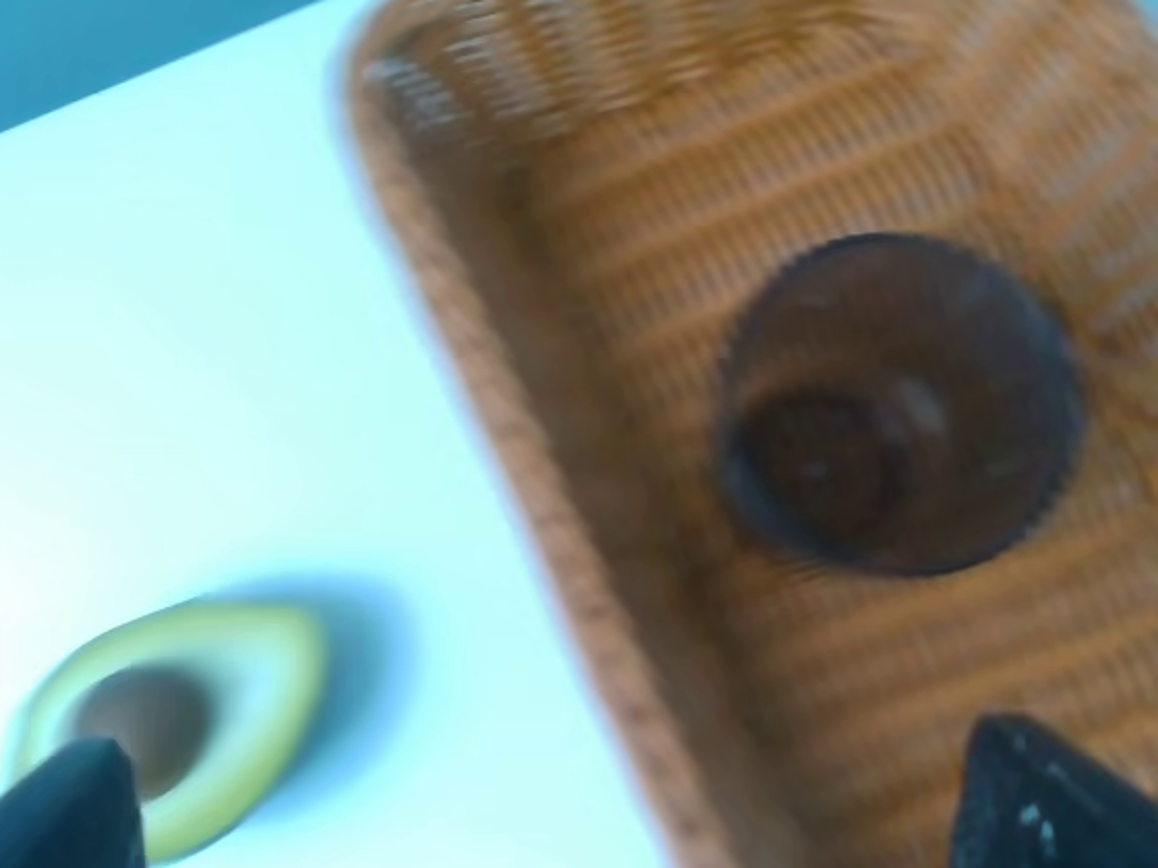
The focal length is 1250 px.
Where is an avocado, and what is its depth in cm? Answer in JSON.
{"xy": [175, 717], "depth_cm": 32.4}
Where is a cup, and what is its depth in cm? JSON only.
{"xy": [900, 400], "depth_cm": 34.4}
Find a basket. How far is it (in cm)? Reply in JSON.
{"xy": [516, 481], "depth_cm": 30.5}
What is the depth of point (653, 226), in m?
0.370
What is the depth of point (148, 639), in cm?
33.9
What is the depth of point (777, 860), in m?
0.310
